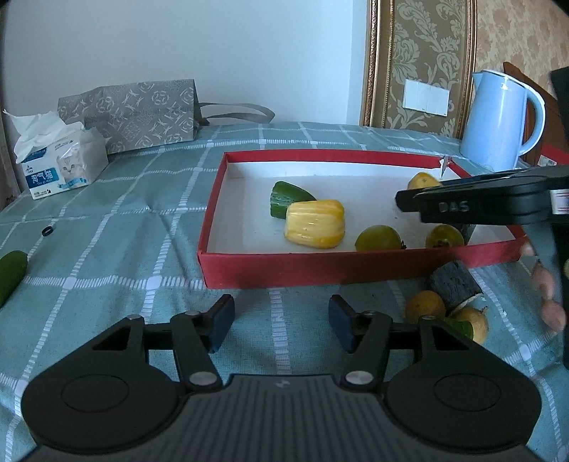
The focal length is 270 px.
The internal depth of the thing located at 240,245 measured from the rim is 30 mm.
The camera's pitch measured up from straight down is 54 degrees.
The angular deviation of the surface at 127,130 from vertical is 24 degrees.
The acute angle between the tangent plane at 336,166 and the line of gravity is 21 degrees.
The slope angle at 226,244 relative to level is 1 degree.
